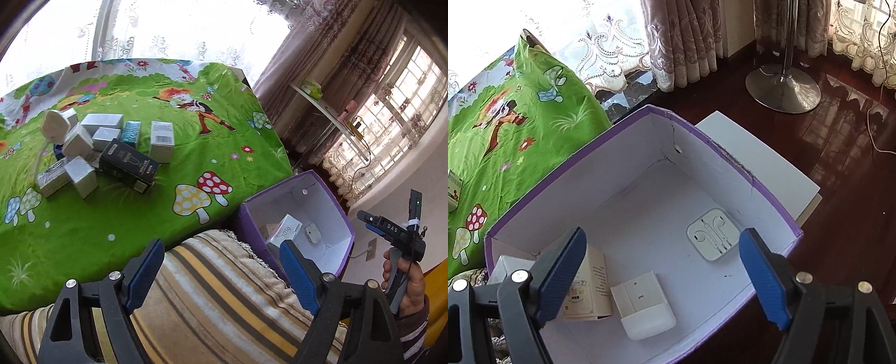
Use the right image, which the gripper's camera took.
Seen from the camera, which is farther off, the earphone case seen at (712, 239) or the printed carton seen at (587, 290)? The earphone case.
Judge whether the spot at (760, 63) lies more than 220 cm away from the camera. No
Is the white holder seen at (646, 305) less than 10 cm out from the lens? No
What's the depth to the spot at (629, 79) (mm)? It's about 1107 mm away.
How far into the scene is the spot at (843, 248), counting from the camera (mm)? It's about 694 mm away.
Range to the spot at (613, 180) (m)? It's roughly 0.342 m from the lens.
